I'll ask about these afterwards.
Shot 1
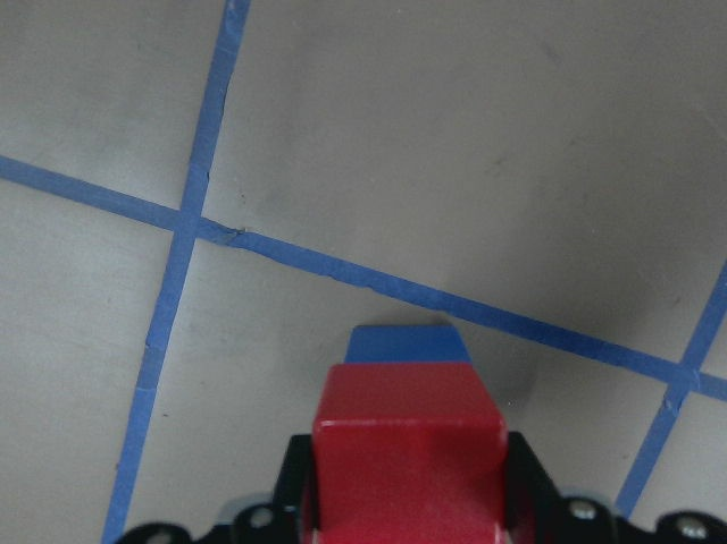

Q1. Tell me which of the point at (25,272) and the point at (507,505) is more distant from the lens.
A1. the point at (25,272)

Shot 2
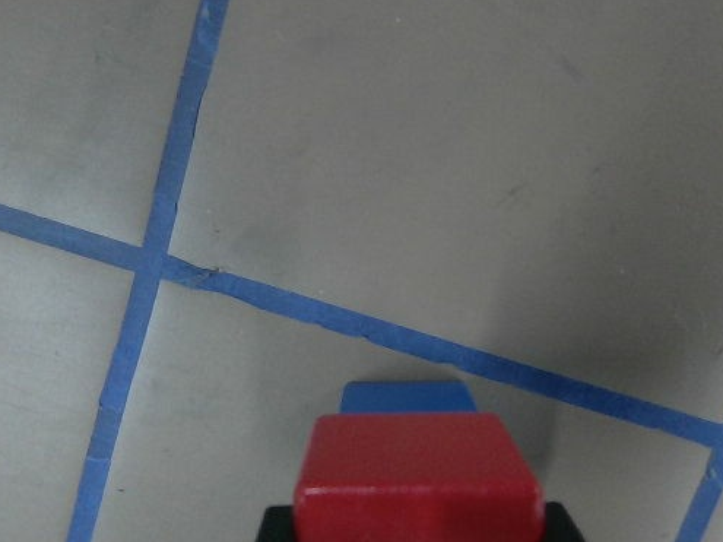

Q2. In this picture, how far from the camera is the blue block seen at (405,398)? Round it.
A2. around 10 inches

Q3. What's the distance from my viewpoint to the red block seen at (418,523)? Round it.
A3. around 5 inches

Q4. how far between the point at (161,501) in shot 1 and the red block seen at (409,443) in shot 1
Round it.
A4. around 7 inches

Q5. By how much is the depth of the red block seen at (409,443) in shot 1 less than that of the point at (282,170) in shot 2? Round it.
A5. 5 inches

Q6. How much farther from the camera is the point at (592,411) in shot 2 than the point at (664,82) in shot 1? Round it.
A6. 2 inches

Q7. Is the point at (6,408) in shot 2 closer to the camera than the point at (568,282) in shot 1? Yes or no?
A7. no

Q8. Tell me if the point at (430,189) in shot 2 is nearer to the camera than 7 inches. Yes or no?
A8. no

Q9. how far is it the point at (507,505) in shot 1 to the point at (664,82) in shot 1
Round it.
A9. around 7 inches

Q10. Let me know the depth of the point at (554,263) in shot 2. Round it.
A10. around 10 inches

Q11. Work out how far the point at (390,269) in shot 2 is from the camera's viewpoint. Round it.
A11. around 10 inches

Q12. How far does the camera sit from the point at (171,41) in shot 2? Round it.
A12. around 10 inches

